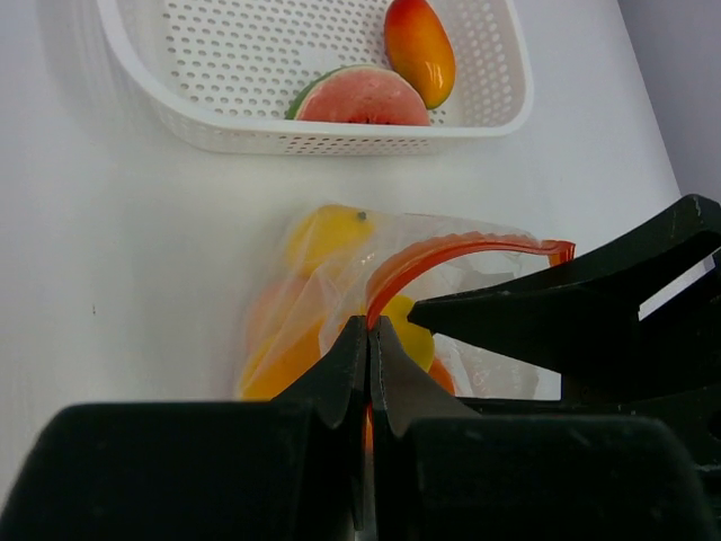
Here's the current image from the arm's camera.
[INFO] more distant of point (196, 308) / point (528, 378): Point (528, 378)
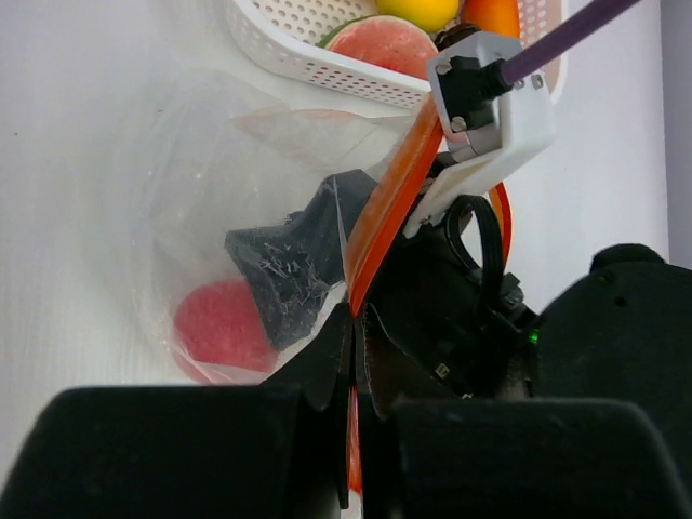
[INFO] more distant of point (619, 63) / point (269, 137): Point (619, 63)
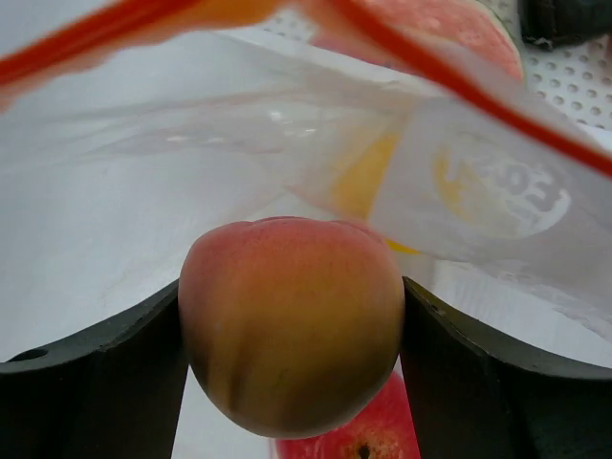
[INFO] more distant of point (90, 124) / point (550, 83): Point (90, 124)
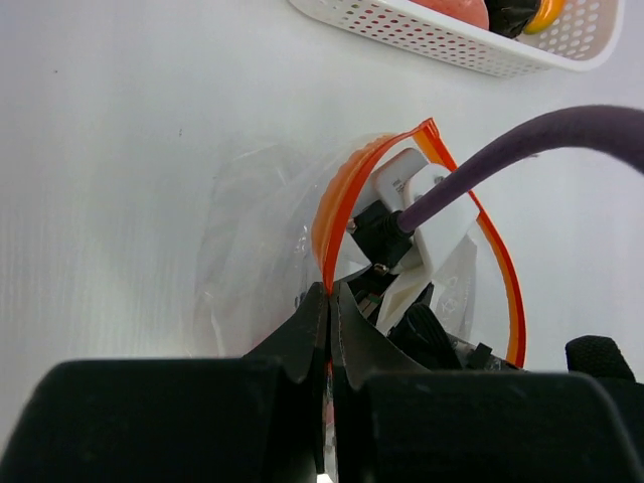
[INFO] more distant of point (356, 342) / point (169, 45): Point (169, 45)
